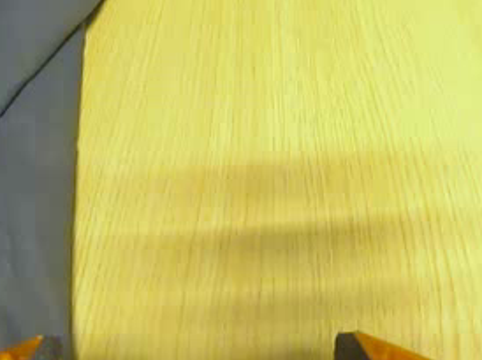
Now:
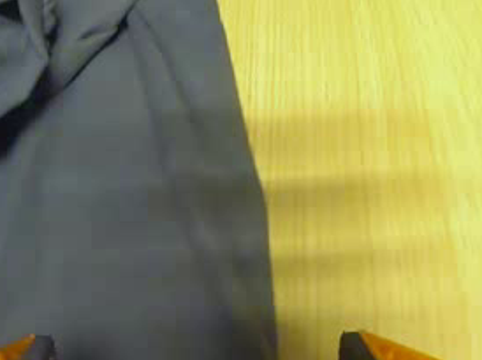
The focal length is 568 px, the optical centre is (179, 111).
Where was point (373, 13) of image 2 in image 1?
[232, 133]
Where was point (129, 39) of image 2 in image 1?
out of view
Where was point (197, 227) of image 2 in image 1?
out of view
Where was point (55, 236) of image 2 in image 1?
out of view
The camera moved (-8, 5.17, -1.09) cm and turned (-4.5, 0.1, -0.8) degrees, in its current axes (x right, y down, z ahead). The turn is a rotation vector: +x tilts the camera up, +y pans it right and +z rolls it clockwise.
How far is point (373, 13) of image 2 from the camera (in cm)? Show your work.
Same point in image 1: (232, 133)
Lens distortion: too large to triangulate
Depth ≈ 29.5 cm
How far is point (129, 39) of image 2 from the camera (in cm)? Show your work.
Same point in image 1: out of view, so can't triangulate
Depth ≈ 31.7 cm
